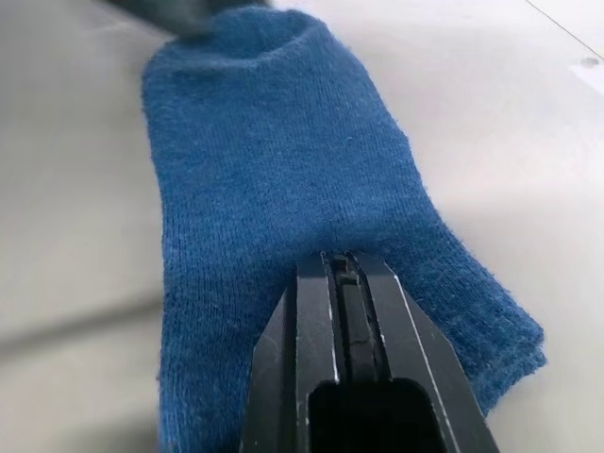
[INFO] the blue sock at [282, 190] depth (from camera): 10.4 cm
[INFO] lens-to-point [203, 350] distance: 8.0 cm
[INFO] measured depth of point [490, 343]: 8.4 cm
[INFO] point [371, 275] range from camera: 7.7 cm
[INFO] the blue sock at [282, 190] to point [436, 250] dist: 4.4 cm
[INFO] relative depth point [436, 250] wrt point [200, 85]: -2.3 cm
